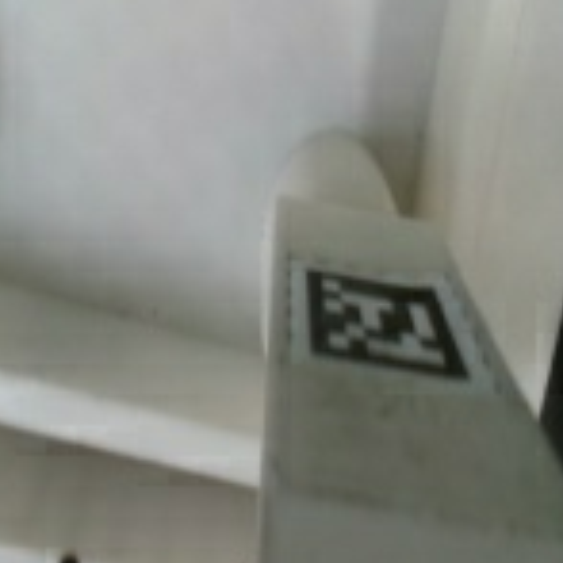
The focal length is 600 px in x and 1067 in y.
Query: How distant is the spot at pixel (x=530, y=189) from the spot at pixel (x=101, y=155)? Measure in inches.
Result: 3.7 in
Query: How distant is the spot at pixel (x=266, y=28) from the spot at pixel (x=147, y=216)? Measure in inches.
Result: 1.5 in
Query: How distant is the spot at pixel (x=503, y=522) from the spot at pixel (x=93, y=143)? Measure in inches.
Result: 4.3 in
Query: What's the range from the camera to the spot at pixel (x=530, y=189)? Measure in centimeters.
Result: 12.1 cm
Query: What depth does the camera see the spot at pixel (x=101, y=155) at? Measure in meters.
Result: 0.142 m
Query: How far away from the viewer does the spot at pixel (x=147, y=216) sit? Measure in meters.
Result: 0.145 m
